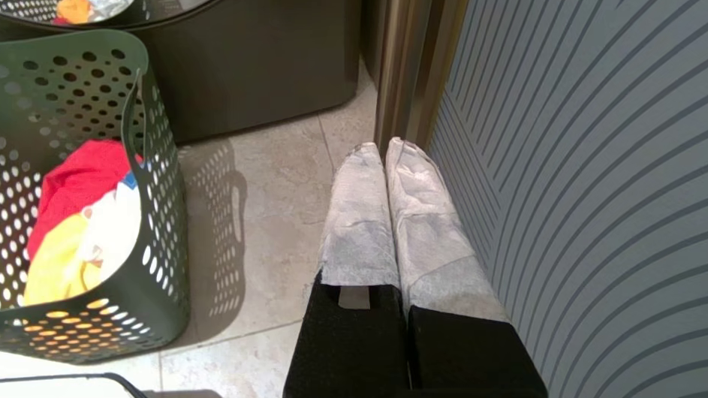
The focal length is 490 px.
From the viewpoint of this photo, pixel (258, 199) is 85cm away.
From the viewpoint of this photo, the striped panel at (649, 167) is 22cm away.
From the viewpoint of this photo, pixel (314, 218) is 84cm away.
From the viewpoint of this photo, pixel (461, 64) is 38cm away.
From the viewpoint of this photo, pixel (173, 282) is 63cm away.
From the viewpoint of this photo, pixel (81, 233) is 70cm away.
